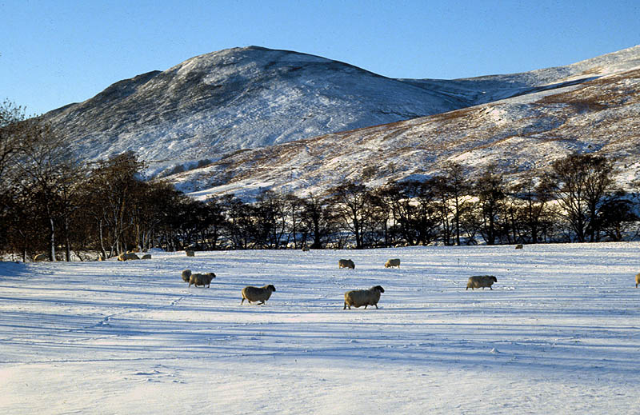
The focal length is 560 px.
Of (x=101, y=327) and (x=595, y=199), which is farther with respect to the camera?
(x=595, y=199)

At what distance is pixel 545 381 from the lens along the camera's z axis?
10.5 m

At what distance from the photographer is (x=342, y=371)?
38.2 ft

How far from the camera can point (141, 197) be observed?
241 feet

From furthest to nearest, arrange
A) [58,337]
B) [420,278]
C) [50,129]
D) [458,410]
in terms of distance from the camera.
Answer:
[50,129]
[420,278]
[58,337]
[458,410]

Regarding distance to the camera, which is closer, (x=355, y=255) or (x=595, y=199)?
(x=355, y=255)

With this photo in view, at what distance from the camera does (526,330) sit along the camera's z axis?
15203 millimetres

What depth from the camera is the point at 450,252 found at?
52.6 metres

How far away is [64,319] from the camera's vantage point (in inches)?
789

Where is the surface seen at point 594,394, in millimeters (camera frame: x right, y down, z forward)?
(4754, 3239, 9656)

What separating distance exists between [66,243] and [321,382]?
5615 centimetres

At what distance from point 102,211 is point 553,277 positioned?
55199 mm

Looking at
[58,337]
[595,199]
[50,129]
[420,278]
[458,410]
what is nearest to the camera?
[458,410]

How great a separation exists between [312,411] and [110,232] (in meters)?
70.7

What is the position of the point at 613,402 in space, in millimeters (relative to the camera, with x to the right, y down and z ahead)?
(4831, 3216, 9195)

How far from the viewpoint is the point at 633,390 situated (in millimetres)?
9773

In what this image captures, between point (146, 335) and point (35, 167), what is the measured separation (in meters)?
39.6

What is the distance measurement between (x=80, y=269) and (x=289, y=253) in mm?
21340

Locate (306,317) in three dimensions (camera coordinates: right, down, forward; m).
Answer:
(-0.48, 3.75, 18.94)

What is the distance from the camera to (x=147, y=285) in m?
30.5

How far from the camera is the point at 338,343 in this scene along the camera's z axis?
14.4 m

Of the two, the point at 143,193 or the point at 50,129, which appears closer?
the point at 50,129

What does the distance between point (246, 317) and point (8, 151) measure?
94.6 ft
